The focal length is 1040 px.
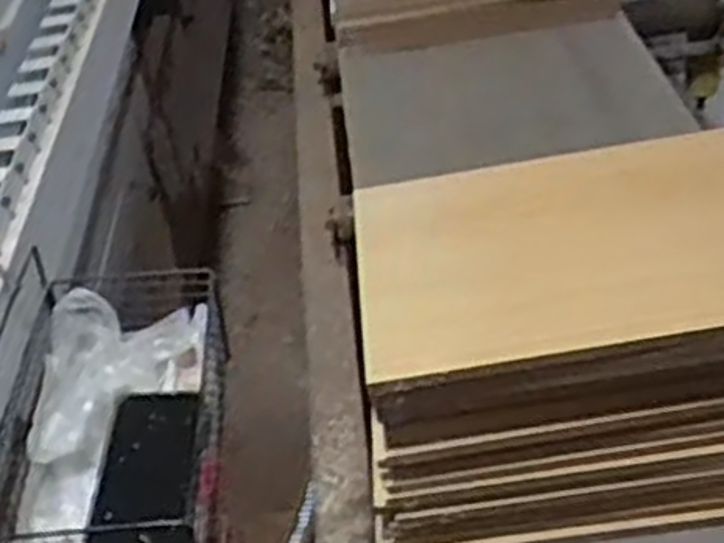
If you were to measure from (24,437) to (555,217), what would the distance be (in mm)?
400

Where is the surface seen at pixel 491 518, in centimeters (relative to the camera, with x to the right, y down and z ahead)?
(9.0, 17.2, 71.8)

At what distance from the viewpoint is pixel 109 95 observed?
63.29 inches

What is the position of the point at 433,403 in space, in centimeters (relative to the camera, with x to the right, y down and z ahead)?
(4.6, 8.5, 66.2)

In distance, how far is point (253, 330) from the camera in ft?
6.96

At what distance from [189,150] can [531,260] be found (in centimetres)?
144.9

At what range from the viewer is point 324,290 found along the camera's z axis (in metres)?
1.15

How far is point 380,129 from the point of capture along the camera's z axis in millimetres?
1230

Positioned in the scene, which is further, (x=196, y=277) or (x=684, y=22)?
(x=684, y=22)

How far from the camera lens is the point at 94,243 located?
124.1 centimetres

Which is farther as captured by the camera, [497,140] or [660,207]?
[497,140]

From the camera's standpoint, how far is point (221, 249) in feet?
7.91

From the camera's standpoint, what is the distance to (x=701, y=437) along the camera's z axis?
69.2cm

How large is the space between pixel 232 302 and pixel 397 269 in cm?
149.0

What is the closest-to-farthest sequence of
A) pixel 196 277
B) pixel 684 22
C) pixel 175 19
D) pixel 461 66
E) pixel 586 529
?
pixel 586 529, pixel 196 277, pixel 461 66, pixel 684 22, pixel 175 19

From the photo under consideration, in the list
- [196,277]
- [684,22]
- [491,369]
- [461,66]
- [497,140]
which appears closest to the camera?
[491,369]

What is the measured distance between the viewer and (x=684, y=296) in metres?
0.65

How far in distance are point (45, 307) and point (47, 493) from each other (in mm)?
143

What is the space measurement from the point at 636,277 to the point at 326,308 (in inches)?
19.33

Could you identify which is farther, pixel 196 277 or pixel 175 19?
pixel 175 19

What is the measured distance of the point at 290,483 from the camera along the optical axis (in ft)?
5.93

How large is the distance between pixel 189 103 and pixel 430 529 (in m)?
1.48

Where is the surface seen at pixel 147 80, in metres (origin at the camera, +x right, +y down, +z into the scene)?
(-0.382, -0.341, 1.875)
